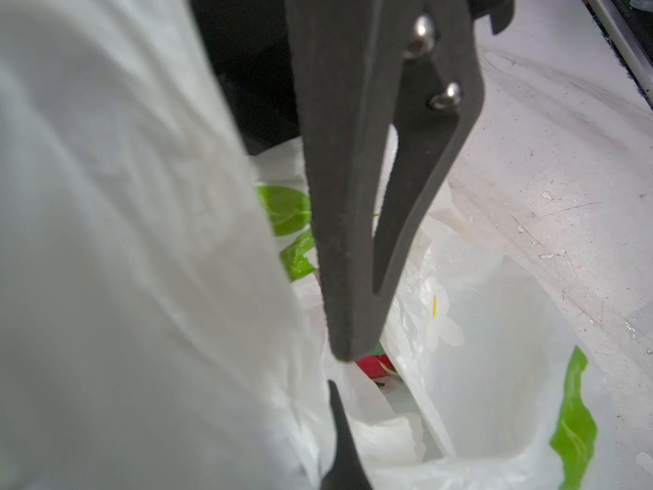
Estimate the real-world distance between the point at (568, 24) and the point at (632, 350).
Answer: around 32.5 cm
Along the viewing direction, how far away is the point at (620, 189)?
Answer: around 27.2 cm
How far away does the point at (583, 127) sit from the point where this was shot?
Answer: around 29.0 cm
Which of the two, the point at (632, 350) or the point at (552, 117), is further from the camera?
Answer: the point at (552, 117)
